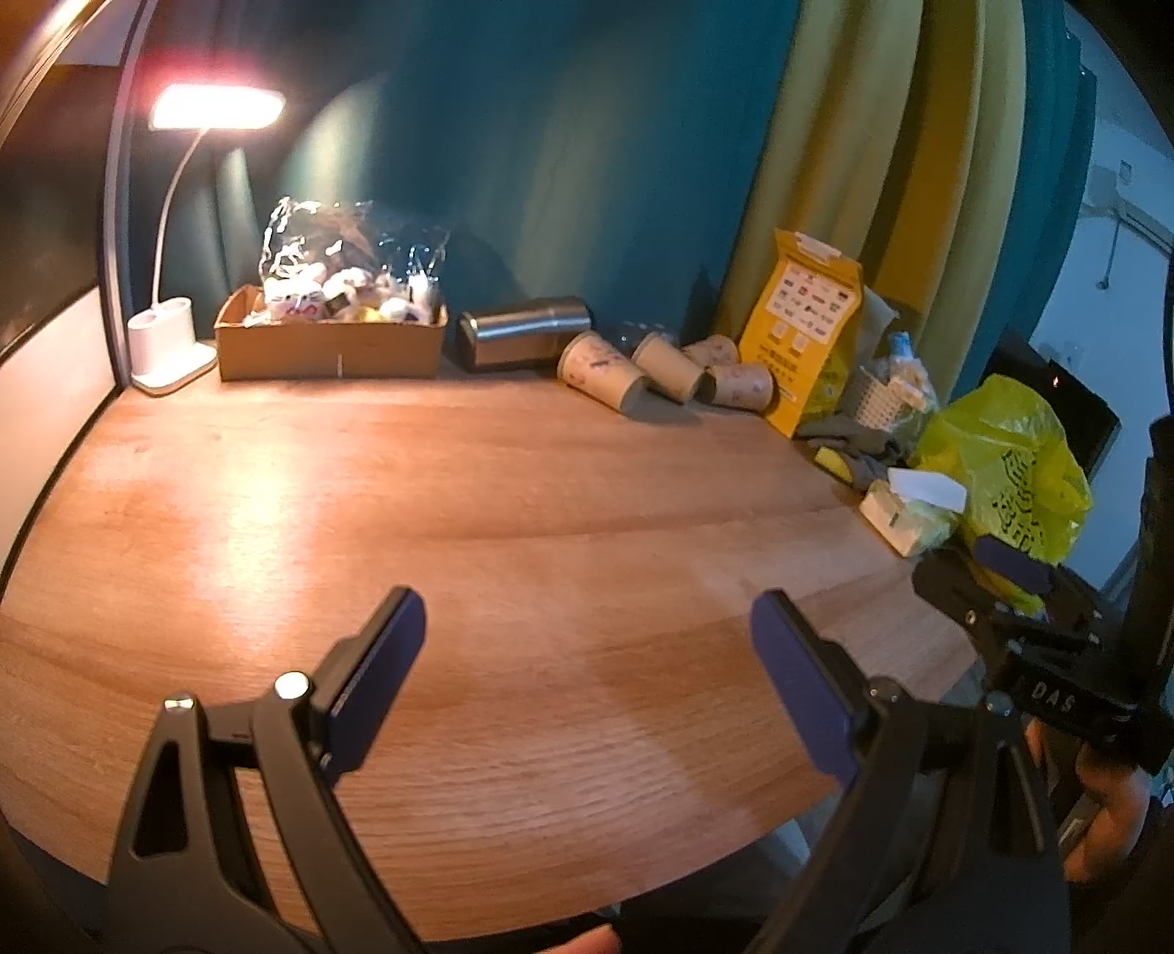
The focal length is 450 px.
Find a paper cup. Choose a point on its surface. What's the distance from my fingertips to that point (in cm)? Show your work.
Where the fingertips would meet: pixel (582, 595), depth ≈ 13.1 cm
Paper cup: pixel (593, 365), depth ≈ 49.1 cm
Ahead = object depth - fingertip depth = 49.1 - 13.1 = 36.0 cm
Right of the fingertips ≈ 1.1 cm
Down from the fingertips ≈ -15.9 cm
Total distance = √(ahead² + right² + down²) = √(36.0² + 1.1² + (-15.9)²) = 39.4 cm
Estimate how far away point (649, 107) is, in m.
0.422
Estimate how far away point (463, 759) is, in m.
0.186
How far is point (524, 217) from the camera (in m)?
0.503
